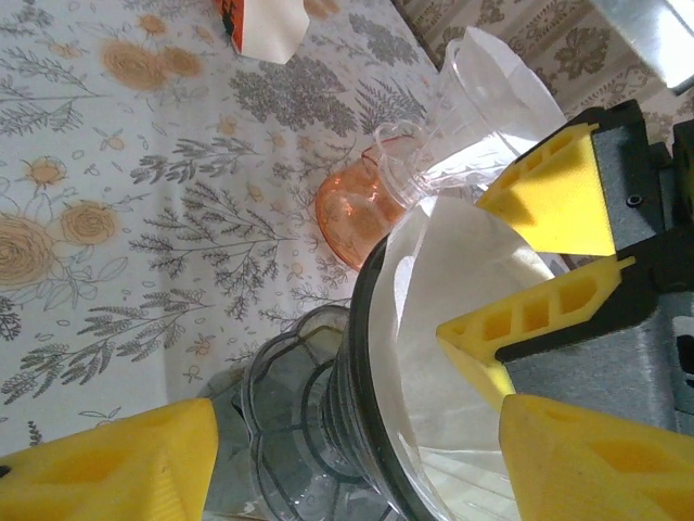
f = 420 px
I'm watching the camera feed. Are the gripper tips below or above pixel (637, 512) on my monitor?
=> In the frame, the gripper tips are above pixel (637, 512).
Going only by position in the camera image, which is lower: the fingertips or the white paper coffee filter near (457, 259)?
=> In the camera image, the fingertips appear lower than the white paper coffee filter near (457, 259).
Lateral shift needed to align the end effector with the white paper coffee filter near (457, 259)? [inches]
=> Roughly 1.4 in to the right for the white paper coffee filter near (457, 259).
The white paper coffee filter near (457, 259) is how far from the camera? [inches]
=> Maybe 5.9 in.
